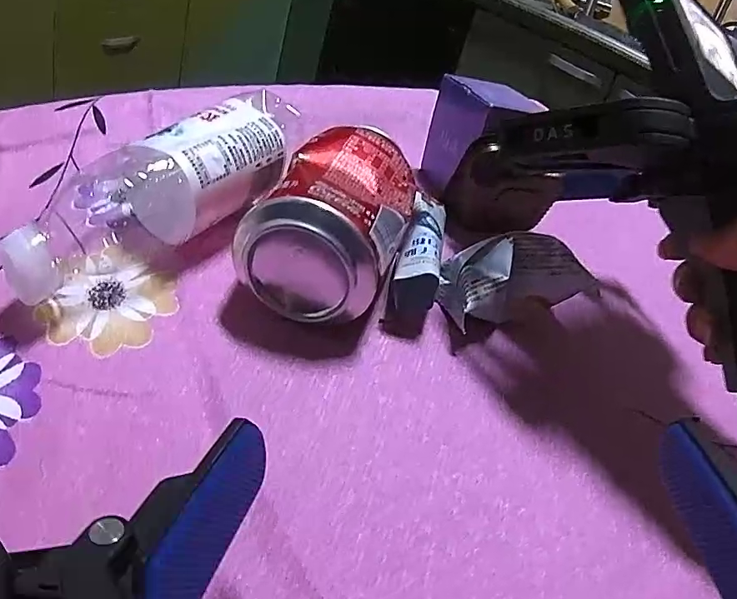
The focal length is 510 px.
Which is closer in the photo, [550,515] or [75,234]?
[550,515]

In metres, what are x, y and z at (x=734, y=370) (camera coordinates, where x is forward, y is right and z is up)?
(0.169, 0.147, -0.030)

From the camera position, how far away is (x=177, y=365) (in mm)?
205

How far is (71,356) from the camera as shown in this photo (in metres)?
0.195

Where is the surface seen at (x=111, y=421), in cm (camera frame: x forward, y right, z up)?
(17.8, -10.2, -4.6)

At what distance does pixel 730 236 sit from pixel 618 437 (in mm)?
110

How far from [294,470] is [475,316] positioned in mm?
131

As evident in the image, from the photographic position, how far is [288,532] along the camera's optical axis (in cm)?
16.2

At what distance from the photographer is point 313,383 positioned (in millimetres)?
214

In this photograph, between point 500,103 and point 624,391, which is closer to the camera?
point 624,391

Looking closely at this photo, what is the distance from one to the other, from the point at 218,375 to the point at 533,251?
15.9cm

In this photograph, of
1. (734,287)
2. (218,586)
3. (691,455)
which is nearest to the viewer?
(691,455)

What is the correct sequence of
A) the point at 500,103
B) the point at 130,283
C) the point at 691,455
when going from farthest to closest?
the point at 500,103 > the point at 130,283 > the point at 691,455

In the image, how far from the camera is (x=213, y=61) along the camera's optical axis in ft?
5.411

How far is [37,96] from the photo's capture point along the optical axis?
4.348 ft

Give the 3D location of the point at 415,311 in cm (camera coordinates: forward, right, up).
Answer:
(24.3, 2.2, -0.6)

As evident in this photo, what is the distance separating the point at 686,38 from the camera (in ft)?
0.527

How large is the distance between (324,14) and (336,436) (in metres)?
1.650

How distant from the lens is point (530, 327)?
26.8 centimetres

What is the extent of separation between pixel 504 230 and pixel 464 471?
185 millimetres

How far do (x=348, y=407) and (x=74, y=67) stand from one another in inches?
66.47

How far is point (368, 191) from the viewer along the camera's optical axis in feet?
0.788
